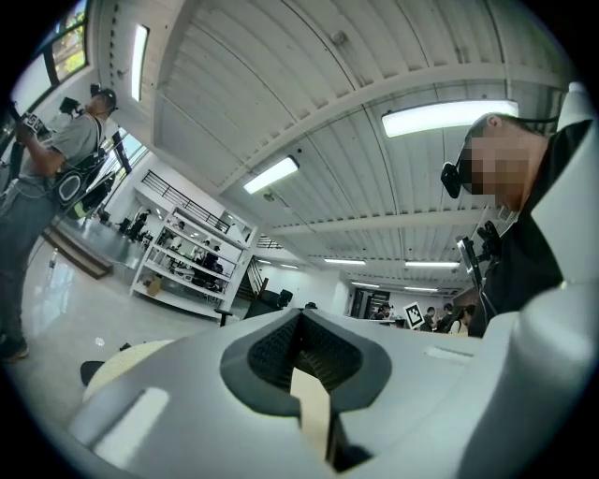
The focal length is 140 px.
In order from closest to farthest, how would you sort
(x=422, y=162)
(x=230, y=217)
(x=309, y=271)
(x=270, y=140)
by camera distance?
(x=422, y=162)
(x=270, y=140)
(x=309, y=271)
(x=230, y=217)

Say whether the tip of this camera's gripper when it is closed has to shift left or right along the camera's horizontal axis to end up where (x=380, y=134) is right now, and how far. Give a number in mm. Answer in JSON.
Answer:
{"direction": "right", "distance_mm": 858}

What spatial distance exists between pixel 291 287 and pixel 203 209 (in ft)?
22.580

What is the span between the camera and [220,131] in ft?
5.485

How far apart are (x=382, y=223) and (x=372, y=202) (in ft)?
1.490

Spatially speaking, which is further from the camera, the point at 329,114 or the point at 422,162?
the point at 422,162

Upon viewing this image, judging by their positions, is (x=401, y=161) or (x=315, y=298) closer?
(x=401, y=161)

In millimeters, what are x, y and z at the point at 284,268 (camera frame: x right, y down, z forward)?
(-755, 1494, 7084)

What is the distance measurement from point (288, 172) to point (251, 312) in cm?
182.0

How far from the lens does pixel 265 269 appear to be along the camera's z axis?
763.5 centimetres

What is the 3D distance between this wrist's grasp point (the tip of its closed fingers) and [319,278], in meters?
6.053

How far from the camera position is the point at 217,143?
190.2cm

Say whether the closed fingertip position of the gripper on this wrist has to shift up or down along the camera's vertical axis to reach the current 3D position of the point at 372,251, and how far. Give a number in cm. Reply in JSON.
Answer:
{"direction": "down", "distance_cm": 28.8}

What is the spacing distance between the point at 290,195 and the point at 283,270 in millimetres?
4999

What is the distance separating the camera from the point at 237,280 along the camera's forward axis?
10.933ft

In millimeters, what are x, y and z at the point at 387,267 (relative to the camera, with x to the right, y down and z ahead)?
(2681, 863, 3852)

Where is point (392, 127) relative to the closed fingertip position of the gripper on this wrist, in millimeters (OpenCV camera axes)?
(731, -933, 708)

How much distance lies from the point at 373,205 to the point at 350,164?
2.875ft

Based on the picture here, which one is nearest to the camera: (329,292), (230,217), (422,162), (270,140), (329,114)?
(329,114)

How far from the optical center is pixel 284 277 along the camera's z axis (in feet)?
22.264

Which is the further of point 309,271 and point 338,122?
point 309,271

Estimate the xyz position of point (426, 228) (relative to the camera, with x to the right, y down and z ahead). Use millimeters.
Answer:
(2338, -186, 2072)

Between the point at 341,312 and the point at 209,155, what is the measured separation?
22.070 ft

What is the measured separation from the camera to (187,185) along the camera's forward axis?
6821 mm

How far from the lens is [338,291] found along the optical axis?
17.552 feet

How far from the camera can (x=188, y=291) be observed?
10.026ft

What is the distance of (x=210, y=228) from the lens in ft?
9.014
